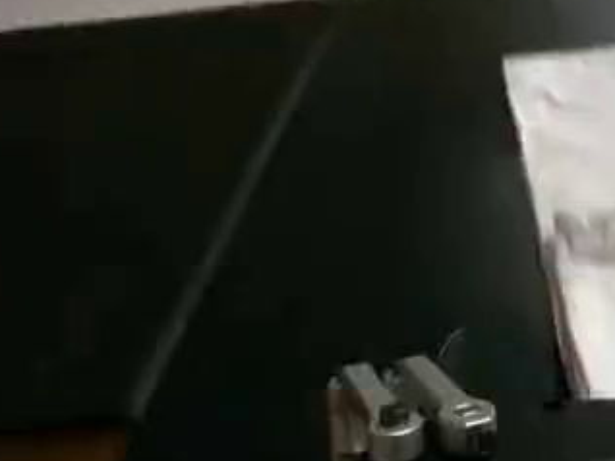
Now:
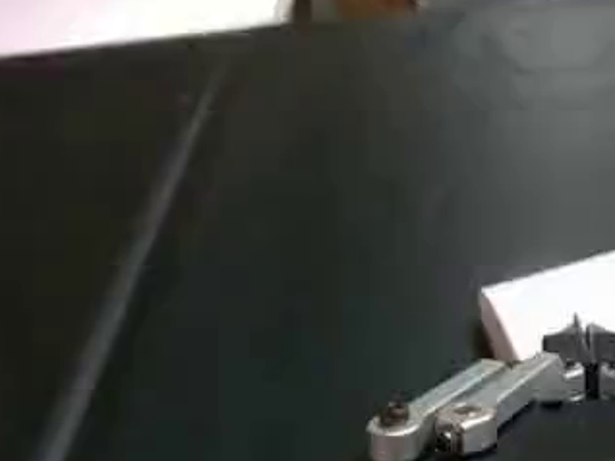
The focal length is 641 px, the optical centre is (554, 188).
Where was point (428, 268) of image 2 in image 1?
[480, 141]
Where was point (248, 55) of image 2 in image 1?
[356, 8]
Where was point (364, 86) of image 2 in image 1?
[444, 28]
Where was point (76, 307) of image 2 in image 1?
[233, 160]
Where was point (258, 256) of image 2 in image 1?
[358, 133]
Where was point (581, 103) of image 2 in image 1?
[614, 39]
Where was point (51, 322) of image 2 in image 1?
[217, 168]
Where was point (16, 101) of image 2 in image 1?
[187, 40]
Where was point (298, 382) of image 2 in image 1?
[382, 204]
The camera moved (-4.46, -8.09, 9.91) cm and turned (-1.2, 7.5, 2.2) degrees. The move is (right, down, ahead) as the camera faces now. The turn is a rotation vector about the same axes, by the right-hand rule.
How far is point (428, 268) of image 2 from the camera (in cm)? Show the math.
In image 1: (480, 141)
Lens distortion: small
Corrected for the turn = (480, 141) rotated by (1.2, -7.5, -2.2) degrees = (391, 131)
Shift in y = 131 - 268 = -137 px
Pixels from centre = 131 - 188 = -57 px
Depth = (focal length * move down - pixels from centre * move ahead) / shift = (641 * (-8.09) - (-57) * 9.91) / (-137) = (-5185.69 - (-564.87)) / (-137) = -4620.82 / (-137) = 33.7 cm
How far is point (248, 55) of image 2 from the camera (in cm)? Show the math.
In image 1: (356, 8)
Lens distortion: small
Corrected for the turn = (356, 8) rotated by (1.2, -7.5, -2.2) degrees = (250, -7)
Shift in y = -7 - 55 = -62 px
Pixels from centre = -7 - 188 = -195 px
Depth = (focal length * move down - pixels from centre * move ahead) / shift = (641 * (-8.09) - (-195) * 9.91) / (-62) = (-5185.69 - (-1932.45)) / (-62) = -3253.24 / (-62) = 52.5 cm
